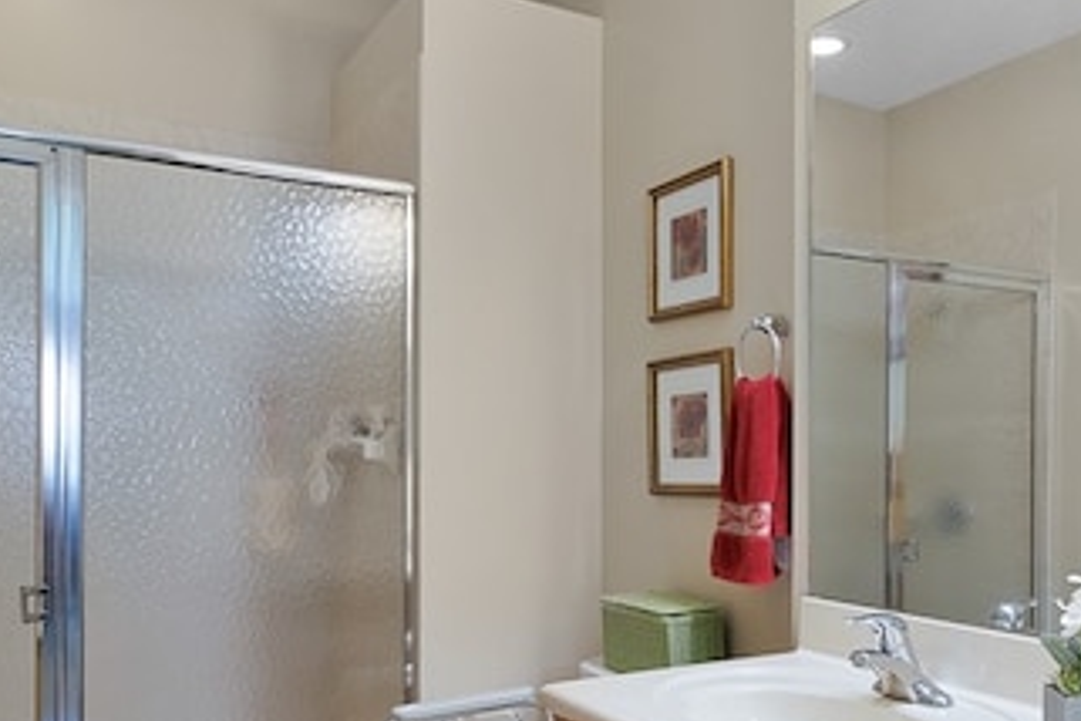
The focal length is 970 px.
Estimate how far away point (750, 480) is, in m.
1.84
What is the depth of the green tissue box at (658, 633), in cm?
203.9
